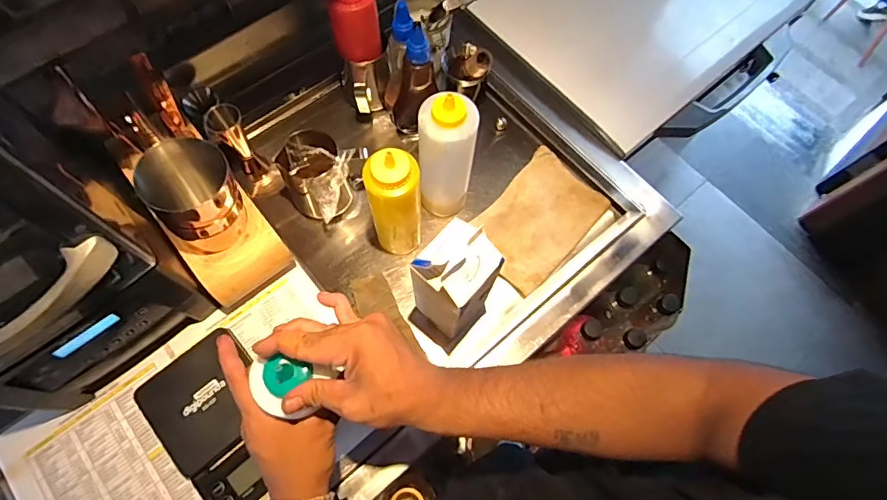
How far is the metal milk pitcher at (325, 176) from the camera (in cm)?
65.9
